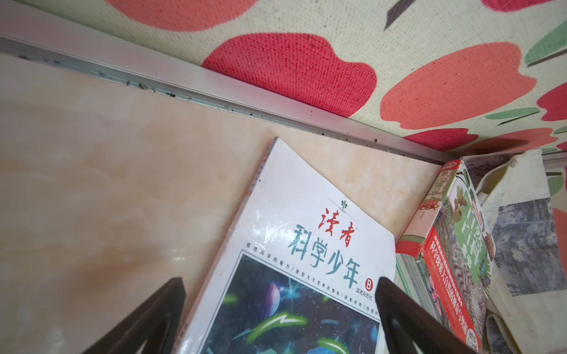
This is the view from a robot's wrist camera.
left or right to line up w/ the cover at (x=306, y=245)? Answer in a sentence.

That's right.

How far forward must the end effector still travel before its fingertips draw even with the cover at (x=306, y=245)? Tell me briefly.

Roughly 0.061 meters.

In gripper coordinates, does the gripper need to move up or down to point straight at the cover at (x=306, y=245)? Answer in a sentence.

It's down.

